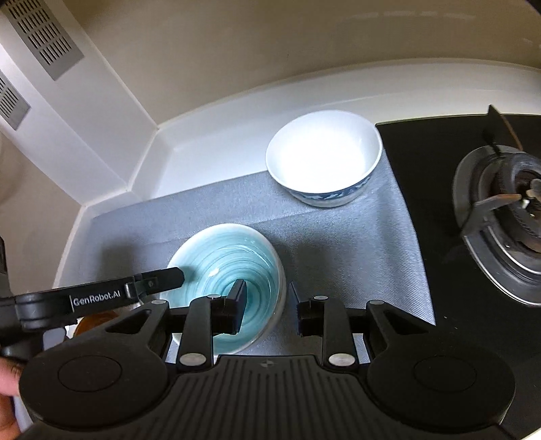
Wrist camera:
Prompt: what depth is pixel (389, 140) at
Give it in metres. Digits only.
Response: 0.290

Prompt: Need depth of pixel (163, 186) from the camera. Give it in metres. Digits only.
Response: 0.411

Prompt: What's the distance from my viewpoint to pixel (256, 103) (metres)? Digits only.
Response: 0.380

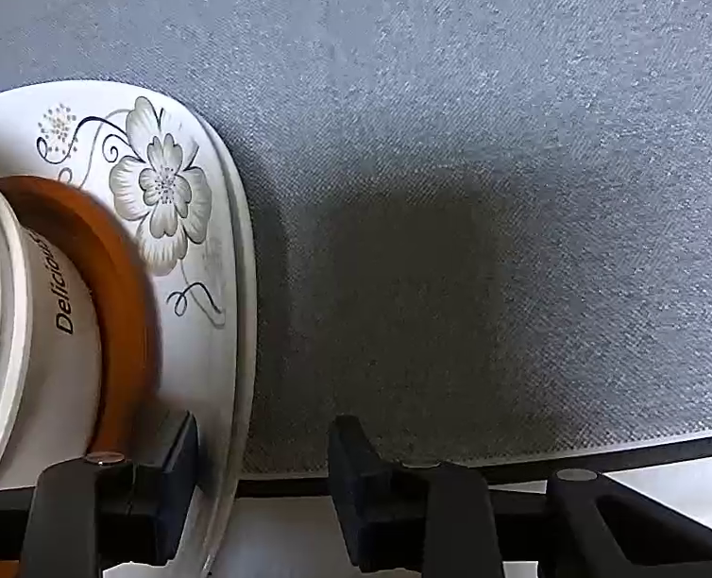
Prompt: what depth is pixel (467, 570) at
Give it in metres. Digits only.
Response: 0.072

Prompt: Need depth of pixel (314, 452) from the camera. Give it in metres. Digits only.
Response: 0.193

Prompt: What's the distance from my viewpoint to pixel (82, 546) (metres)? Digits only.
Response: 0.070

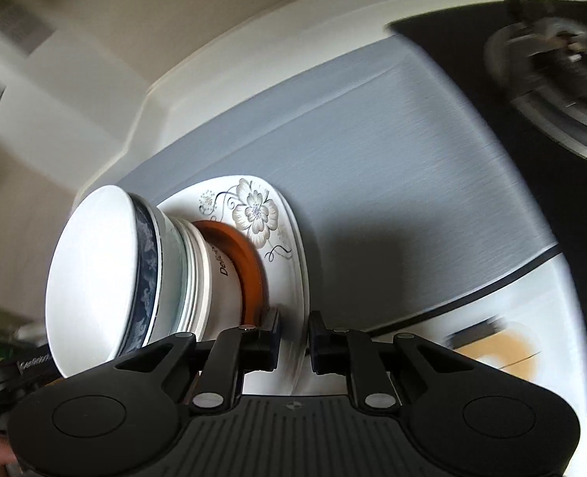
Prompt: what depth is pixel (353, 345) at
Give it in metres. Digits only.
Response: 0.084

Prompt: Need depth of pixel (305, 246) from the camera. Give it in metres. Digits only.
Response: 0.214

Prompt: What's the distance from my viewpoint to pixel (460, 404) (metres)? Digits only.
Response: 0.049

